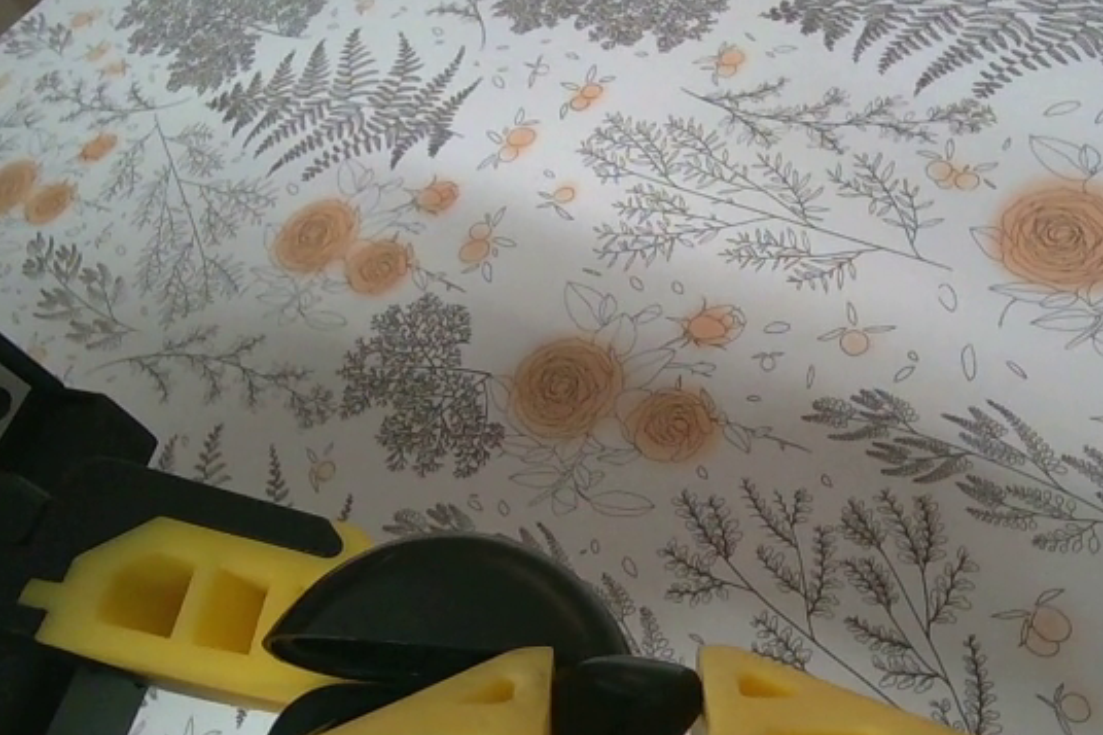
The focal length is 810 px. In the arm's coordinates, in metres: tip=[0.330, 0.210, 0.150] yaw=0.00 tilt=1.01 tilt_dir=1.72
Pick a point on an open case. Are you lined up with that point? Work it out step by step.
Open case: pixel (447, 600)
Spot straight below the gripper: (625, 688)
Gap right in the picture: about -0.020 m
Gap up in the picture: about 0.010 m
Picture right, in the arm's axes = (cos(yaw), sin(yaw)) = (cos(0.00), sin(0.00)) = (1.000, 0.000)
Picture up, in the arm's axes = (-sin(yaw), cos(yaw)) = (0.000, 1.000)
Move = gap right * picture right + gap up * picture up = -0.020 * (1.000, 0.000) + 0.010 * (0.000, 1.000) = (-0.020, 0.010) m
Goal = tip + move = (0.330, 0.210) + (-0.020, 0.010) = (0.310, 0.220) m
Distance to move = sqrt((-0.020)^2 + 0.010^2) = 0.022 m
Lined up (within 0.02 m)? 0.022 >= 0.02, so no
